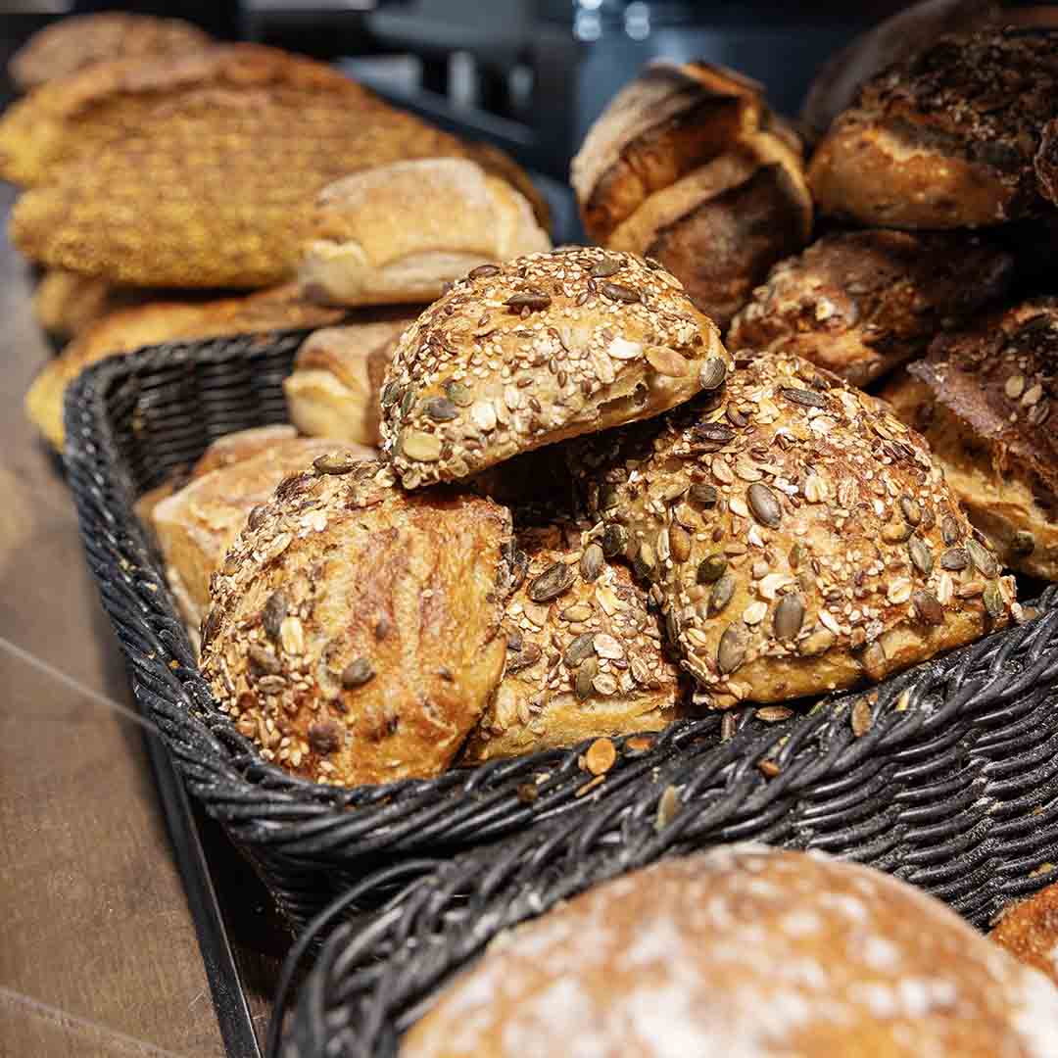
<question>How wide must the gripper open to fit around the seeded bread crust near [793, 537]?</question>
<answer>8.1cm</answer>
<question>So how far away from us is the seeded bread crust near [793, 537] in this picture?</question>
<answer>37.9cm</answer>
